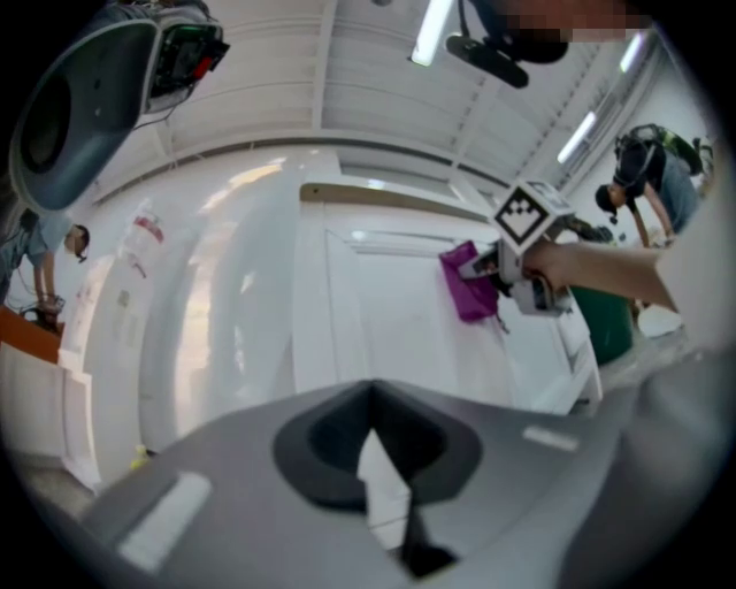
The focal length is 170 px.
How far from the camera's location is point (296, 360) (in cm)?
19.2

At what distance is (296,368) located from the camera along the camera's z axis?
18.7cm

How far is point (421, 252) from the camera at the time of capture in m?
0.329

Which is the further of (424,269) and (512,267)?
(424,269)

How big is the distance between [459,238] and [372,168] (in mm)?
1997

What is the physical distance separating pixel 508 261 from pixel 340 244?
9.86 inches

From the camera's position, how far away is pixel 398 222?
35.5cm

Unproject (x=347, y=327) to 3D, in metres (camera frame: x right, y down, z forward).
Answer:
(-0.029, 0.043, 0.226)

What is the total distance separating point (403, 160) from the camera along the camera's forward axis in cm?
183.1

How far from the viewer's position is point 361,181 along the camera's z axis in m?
0.341

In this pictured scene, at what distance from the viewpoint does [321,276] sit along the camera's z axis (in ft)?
0.824

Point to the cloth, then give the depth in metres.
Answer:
(469, 288), 0.280 metres

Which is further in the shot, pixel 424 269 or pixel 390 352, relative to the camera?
pixel 424 269

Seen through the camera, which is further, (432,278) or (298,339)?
(432,278)

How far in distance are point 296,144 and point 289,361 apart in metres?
2.258

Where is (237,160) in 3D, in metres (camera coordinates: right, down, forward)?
(-1.331, -1.358, 1.221)

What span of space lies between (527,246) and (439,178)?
2.625 meters

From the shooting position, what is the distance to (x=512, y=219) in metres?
0.156
